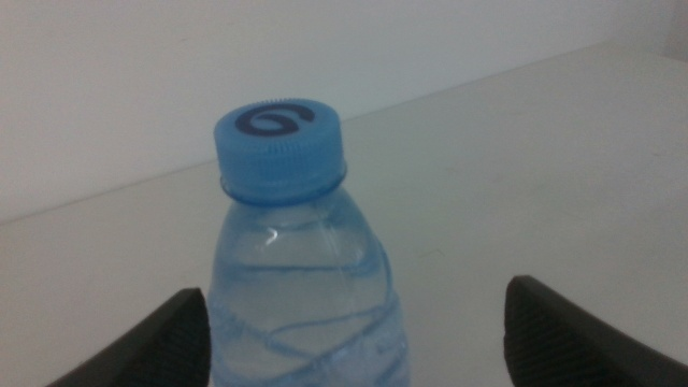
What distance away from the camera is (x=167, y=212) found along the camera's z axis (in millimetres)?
383

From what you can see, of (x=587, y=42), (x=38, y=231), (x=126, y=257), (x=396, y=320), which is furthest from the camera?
(x=587, y=42)

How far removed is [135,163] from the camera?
0.417m

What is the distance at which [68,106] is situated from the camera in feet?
1.215

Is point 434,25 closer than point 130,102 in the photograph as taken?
No

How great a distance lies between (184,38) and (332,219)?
0.187 m

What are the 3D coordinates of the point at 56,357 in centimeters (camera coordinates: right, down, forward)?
(-16.1, 8.9, 26.9)

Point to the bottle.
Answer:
(301,268)

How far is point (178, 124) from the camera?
16.45 inches

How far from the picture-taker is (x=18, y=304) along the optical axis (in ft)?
1.005

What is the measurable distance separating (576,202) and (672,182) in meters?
0.084

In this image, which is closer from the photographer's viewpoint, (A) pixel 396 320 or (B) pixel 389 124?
(A) pixel 396 320

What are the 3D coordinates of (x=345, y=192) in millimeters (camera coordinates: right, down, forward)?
(-3, -3, 391)

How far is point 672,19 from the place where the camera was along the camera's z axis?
27.68 inches

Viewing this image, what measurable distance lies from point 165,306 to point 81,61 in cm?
32.5

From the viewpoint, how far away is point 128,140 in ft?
1.326

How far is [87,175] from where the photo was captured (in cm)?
40.3

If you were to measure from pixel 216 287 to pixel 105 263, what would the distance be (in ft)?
0.289
